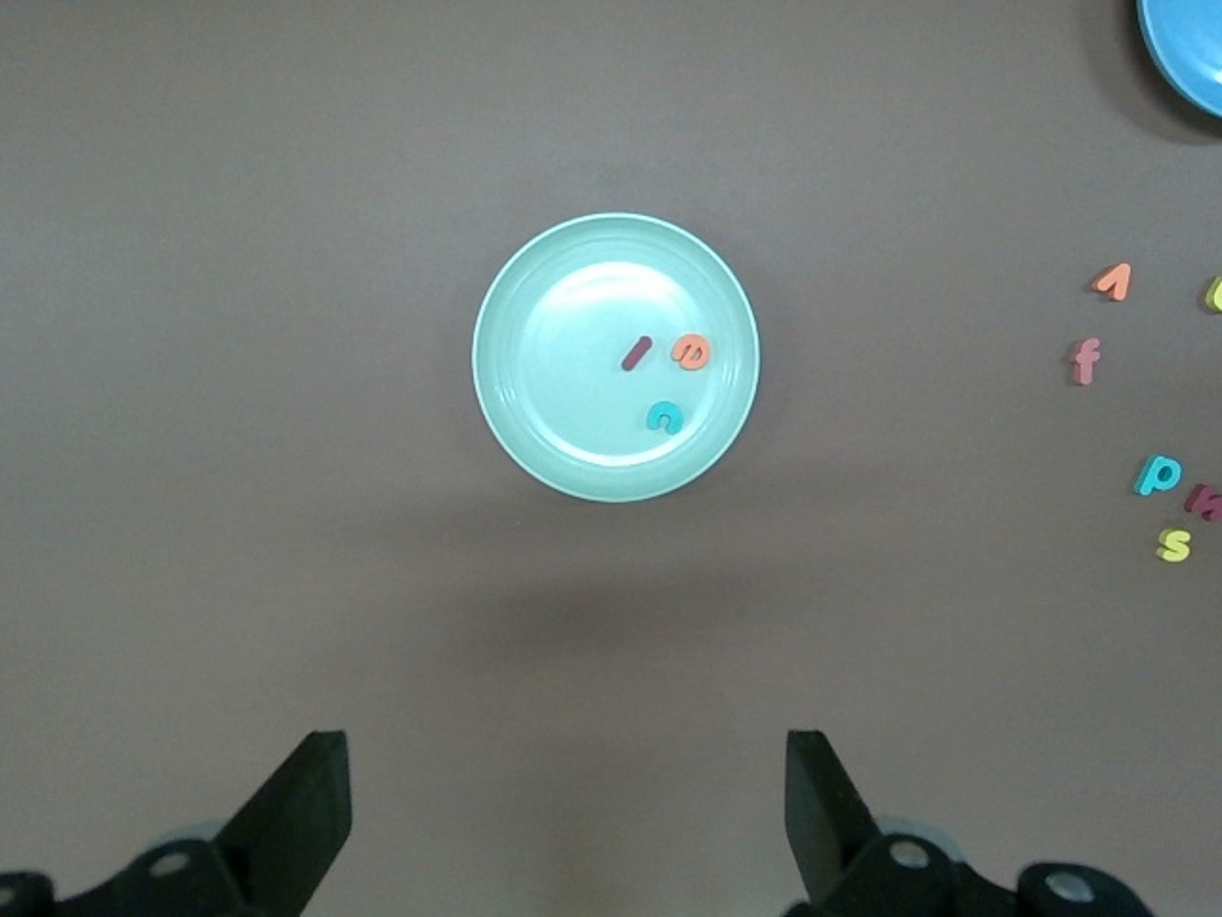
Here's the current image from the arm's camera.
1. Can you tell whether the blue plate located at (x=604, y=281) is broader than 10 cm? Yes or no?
yes
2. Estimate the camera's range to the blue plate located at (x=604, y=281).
52.1 cm
